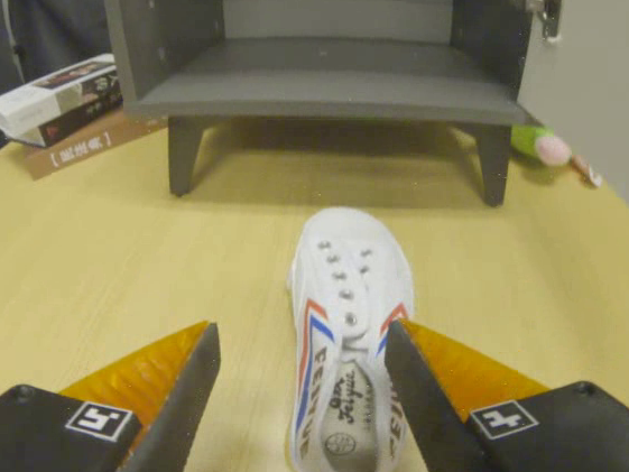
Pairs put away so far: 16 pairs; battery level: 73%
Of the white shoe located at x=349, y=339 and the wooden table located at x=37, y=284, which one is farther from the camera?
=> Looks like the wooden table.
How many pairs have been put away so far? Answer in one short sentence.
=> So far, 16 pairs have been put away.
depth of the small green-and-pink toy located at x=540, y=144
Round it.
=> I'd estimate 36 cm.
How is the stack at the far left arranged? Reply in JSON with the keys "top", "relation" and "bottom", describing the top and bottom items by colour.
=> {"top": "white and black item", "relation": "on", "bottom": "brown item"}
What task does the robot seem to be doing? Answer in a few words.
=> Putting a shoe in a cabinet
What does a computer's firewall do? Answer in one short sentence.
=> A firewall blocks unwanted network traffic.
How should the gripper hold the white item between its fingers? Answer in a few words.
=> Gently, without crushing the sides
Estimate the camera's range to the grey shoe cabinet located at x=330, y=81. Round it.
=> 30 cm.
